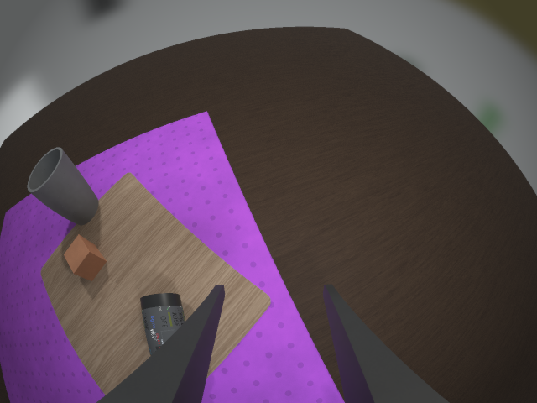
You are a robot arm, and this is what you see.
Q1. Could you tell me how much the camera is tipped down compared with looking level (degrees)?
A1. 59

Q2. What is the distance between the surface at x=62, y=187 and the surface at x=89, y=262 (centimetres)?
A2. 12.0

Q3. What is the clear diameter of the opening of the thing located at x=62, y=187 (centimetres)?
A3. 7.9

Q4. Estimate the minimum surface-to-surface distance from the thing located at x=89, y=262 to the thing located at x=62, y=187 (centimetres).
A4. 4.8

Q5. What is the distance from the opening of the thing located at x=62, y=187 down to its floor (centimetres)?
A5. 12.4

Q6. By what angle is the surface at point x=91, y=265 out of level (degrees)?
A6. 90

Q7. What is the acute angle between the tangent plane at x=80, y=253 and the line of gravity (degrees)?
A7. 90

